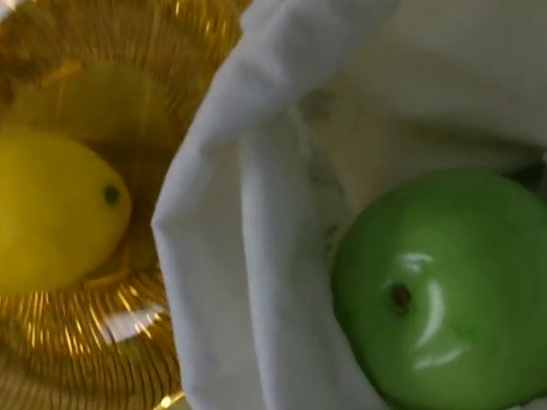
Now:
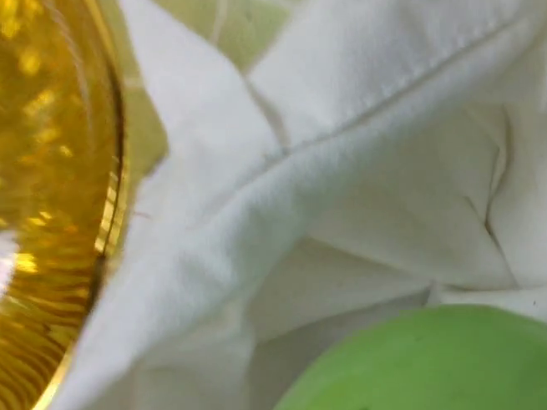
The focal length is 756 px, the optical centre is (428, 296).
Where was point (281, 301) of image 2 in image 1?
hidden
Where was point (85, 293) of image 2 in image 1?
hidden
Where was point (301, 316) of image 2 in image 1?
hidden
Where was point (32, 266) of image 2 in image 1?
hidden
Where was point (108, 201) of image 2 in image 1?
hidden
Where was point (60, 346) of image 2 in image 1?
hidden
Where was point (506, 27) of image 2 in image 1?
out of view
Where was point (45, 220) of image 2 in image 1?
hidden
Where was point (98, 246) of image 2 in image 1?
hidden
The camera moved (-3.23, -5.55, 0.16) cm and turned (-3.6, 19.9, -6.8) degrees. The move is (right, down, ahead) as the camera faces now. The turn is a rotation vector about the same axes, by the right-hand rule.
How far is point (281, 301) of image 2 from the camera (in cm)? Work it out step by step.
In image 1: hidden, so can't triangulate
Depth: about 25.4 cm
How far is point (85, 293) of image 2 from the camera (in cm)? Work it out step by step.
In image 1: hidden, so can't triangulate
Depth: about 25.6 cm
